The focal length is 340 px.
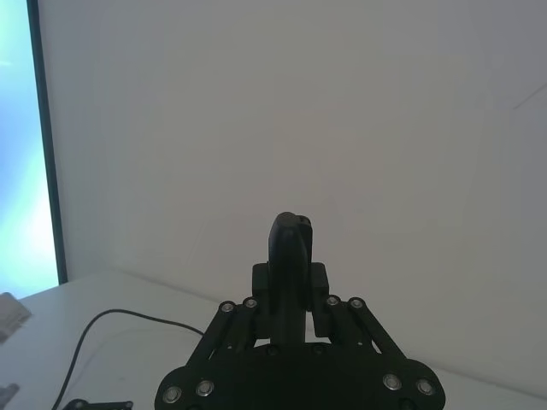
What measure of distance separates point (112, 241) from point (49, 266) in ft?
0.780

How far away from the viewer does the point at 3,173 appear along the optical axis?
82.5cm

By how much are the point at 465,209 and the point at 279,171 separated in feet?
0.859

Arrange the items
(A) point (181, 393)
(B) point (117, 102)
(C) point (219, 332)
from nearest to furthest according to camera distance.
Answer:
(A) point (181, 393) < (C) point (219, 332) < (B) point (117, 102)

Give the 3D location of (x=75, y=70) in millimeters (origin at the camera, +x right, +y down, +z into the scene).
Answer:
(-416, -281, 693)

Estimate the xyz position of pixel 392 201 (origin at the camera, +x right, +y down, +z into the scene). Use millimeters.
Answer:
(159, -5, 455)

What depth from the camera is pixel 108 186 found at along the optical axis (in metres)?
0.730

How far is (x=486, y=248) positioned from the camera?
16.34 inches

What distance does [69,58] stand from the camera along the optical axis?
693mm

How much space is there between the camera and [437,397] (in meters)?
0.092

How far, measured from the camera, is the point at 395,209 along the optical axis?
45.5 cm

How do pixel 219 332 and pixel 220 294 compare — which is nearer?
pixel 219 332

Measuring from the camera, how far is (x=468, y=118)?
40.0 centimetres

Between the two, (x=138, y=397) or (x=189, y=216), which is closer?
(x=138, y=397)

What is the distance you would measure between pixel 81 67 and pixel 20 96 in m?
0.192

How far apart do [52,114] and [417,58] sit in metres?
0.769

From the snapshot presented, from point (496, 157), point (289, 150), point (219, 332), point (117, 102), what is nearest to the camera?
point (219, 332)

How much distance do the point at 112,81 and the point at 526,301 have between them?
0.765 metres

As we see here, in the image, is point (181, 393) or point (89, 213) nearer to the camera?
point (181, 393)

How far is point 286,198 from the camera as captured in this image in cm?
53.0

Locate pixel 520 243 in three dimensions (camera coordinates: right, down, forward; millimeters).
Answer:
(293, 46, 397)

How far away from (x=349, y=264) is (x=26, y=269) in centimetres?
86.7

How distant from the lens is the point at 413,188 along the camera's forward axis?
1.439 feet
